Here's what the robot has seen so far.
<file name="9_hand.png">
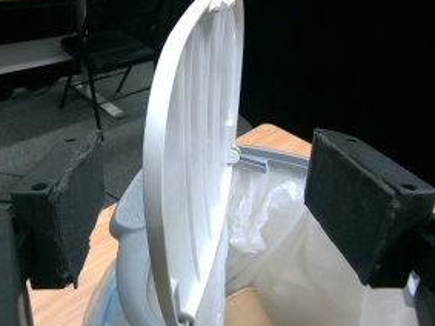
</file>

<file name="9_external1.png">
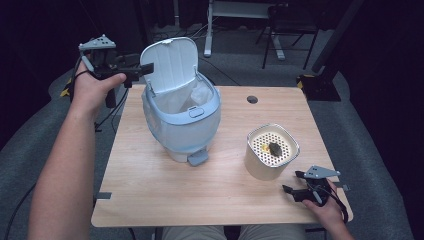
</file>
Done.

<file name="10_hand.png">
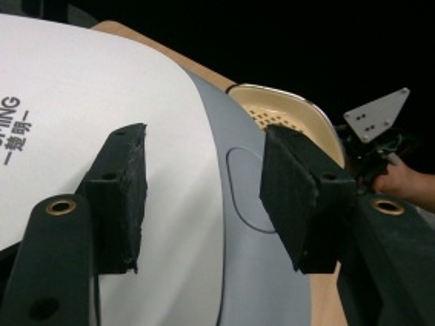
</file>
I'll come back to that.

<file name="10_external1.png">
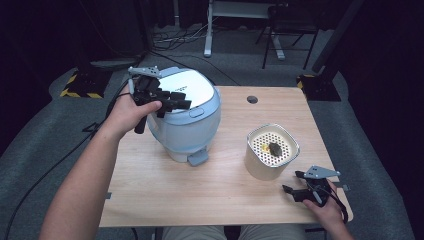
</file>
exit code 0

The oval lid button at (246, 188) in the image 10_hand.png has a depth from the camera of 0.14 m.
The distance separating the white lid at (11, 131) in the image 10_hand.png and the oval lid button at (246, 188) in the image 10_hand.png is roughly 0.09 m.
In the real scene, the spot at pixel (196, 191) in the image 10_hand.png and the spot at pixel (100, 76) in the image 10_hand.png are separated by 0.07 m, point to point.
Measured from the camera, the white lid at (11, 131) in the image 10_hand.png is 0.12 m away.
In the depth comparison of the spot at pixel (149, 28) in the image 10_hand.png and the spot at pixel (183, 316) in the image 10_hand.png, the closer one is the spot at pixel (183, 316) in the image 10_hand.png.
